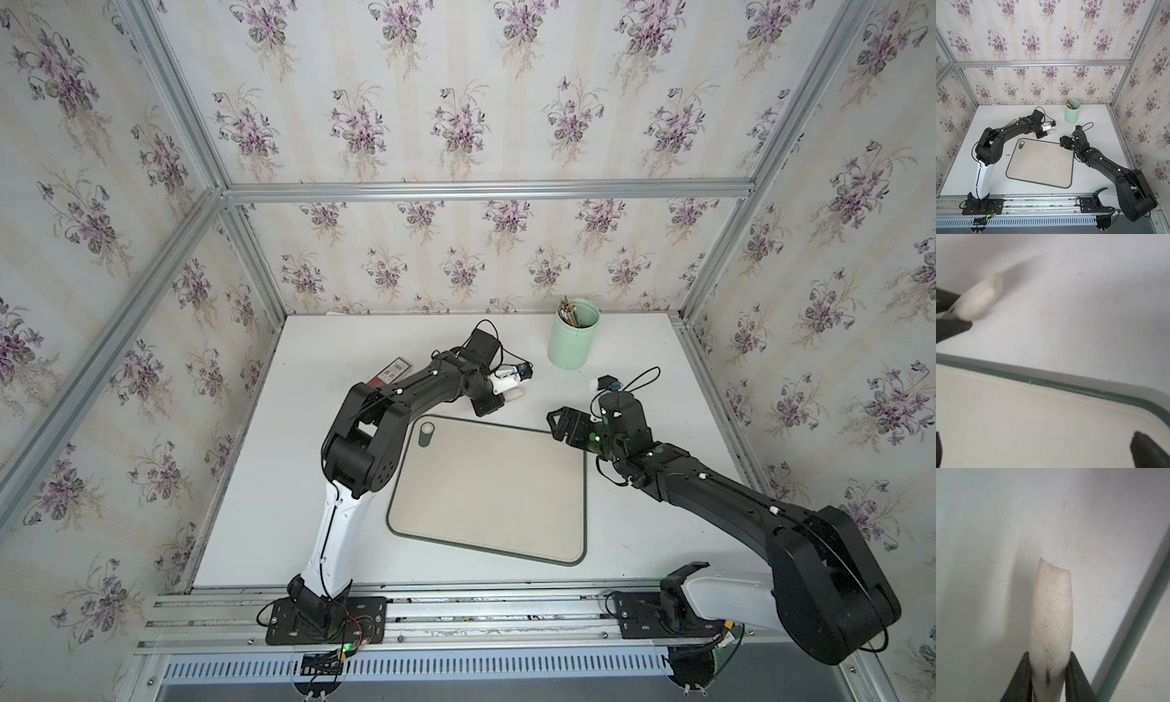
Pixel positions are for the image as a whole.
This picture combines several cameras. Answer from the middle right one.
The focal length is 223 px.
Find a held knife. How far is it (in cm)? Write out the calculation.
Position in the image: (981, 296)
Edge pixels: (956, 317), (1002, 283)
Span in pixels = √((1002 - 956)² + (317 - 283)²) = 57 px
Actual span ≈ 6.1 cm
Distance from the camera = focal length × actual span / span in pixels = 223 × 6.1 / 57 = 23.9 cm
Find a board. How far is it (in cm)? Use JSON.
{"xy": [1019, 396], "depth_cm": 21.5}
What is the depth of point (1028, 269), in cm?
25.6
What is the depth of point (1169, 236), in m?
0.187
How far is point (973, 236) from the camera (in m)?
0.332
